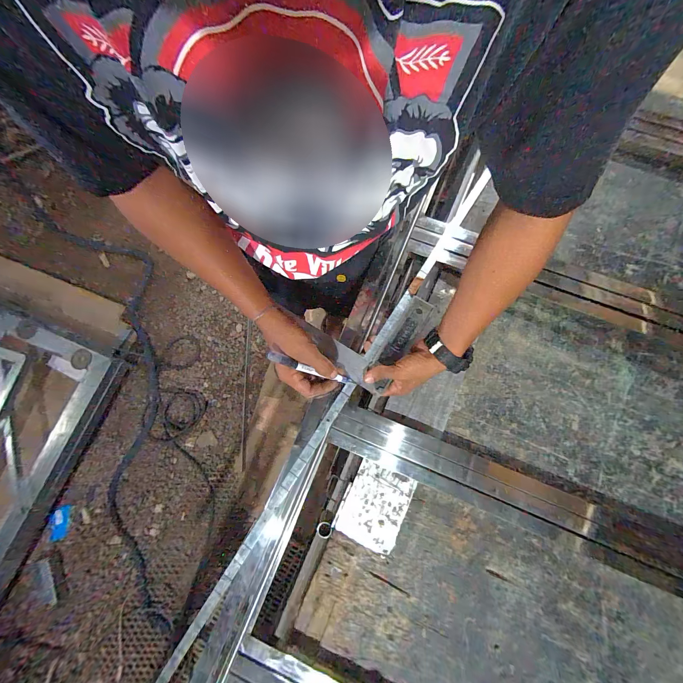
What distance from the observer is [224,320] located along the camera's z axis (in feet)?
4.579

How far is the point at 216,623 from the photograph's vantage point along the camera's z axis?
441 mm

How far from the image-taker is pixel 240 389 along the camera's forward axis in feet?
4.353

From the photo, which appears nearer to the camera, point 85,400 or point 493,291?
point 493,291

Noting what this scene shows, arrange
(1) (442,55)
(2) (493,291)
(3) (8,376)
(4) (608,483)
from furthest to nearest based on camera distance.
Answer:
(3) (8,376) → (4) (608,483) → (2) (493,291) → (1) (442,55)

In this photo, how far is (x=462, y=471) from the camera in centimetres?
49.1

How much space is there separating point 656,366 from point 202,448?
4.845 ft

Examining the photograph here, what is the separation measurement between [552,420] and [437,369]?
265 millimetres

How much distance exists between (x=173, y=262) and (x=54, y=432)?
85.2 centimetres

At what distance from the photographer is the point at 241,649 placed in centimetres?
44.7

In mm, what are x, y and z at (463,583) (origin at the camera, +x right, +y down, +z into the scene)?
(201, 399, 484)

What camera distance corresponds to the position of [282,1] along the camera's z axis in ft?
0.538

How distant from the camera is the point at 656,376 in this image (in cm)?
53.6

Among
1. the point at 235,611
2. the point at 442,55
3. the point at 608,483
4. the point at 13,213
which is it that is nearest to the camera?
the point at 442,55

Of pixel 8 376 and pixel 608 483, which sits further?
pixel 8 376

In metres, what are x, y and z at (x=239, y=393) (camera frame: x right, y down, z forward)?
(-0.460, 0.234, 1.322)

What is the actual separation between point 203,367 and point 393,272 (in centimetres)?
112.7

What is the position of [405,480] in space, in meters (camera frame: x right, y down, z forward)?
(0.111, 0.242, 0.512)

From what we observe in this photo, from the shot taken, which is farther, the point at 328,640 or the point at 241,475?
the point at 241,475

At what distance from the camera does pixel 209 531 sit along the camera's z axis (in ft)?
4.036

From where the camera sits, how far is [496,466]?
51.7cm

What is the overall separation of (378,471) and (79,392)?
1225 millimetres

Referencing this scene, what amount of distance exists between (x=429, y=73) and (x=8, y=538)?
1653mm
